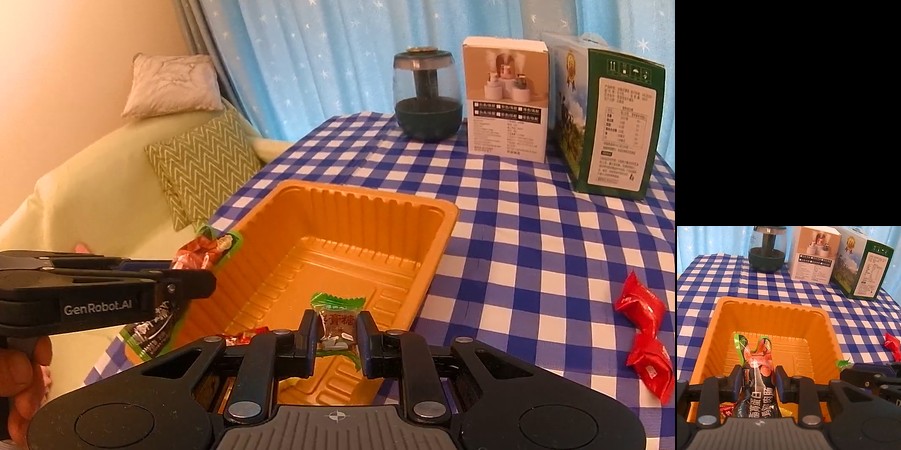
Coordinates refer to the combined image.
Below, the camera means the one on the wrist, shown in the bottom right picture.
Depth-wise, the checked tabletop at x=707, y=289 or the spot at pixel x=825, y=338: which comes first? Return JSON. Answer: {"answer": "spot at pixel x=825, y=338"}
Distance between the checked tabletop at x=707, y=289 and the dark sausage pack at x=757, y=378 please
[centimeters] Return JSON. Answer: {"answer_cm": 37.9}
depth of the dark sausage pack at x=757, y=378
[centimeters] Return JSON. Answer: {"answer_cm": 13.7}
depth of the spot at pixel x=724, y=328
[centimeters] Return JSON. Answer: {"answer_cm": 29.9}
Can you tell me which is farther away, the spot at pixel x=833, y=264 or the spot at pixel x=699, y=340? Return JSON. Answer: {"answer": "spot at pixel x=833, y=264"}
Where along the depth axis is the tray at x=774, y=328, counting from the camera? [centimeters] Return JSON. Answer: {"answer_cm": 35.1}
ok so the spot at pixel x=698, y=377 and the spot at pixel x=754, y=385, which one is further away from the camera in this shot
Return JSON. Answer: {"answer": "spot at pixel x=698, y=377"}
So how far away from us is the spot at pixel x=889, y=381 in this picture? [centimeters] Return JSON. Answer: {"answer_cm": 13.5}
